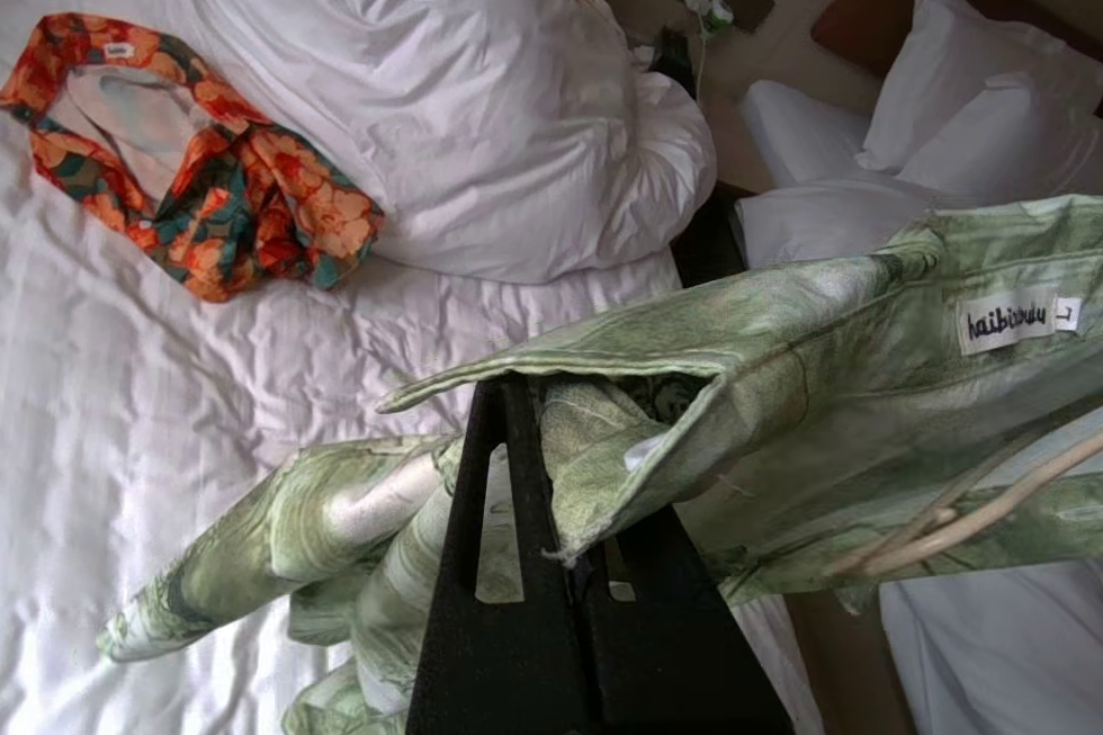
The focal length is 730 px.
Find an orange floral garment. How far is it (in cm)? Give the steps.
Pixel: (203, 169)
Edge pixels: (27, 43), (337, 283)
Size in pixels = √((337 − 27)² + (283 − 43)²) = 392 px
True size ≈ 44.8 cm
Distance from the camera = focal length × true size ÷ size in pixels = 730 × 44.8 ÷ 392 = 83.4 cm
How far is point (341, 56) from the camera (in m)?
0.85
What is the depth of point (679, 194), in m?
1.19
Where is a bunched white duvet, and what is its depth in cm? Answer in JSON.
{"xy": [484, 135], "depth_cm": 90.5}
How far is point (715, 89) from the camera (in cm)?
200.0
